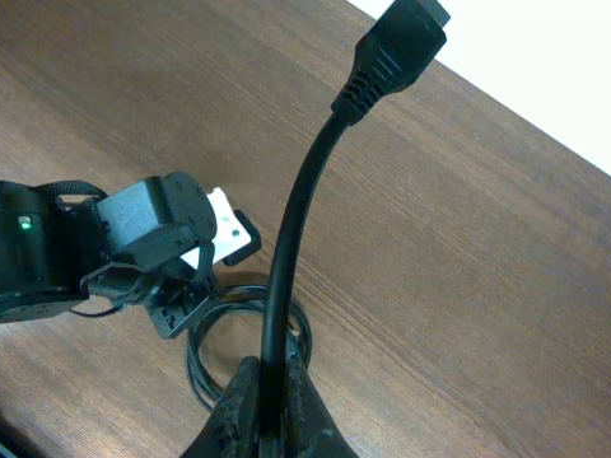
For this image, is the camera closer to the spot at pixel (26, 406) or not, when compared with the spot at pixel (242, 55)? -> Yes
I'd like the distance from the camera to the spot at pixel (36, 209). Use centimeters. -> Approximately 24.3 cm
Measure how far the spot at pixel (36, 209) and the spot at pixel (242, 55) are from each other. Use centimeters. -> Approximately 44.5 cm
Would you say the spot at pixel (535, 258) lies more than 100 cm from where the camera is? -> No
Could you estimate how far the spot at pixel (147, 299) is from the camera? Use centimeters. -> Approximately 34.7 cm
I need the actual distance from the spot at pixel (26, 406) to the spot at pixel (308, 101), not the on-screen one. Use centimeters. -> Approximately 52.7 cm
